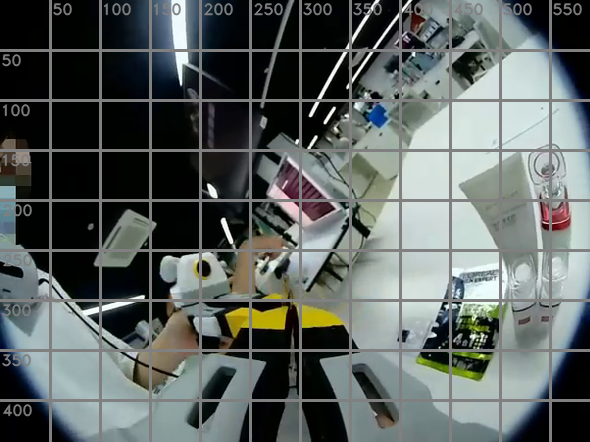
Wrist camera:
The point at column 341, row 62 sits 371 centimeters from the camera.
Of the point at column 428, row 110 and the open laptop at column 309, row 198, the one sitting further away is the point at column 428, row 110.
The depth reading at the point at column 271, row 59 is 218 centimeters.
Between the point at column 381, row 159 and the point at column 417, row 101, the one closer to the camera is the point at column 417, row 101.
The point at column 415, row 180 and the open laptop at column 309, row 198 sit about 38 centimeters from each other.
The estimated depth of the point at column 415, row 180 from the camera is 57 centimeters.
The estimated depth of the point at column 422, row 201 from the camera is 46 centimeters.
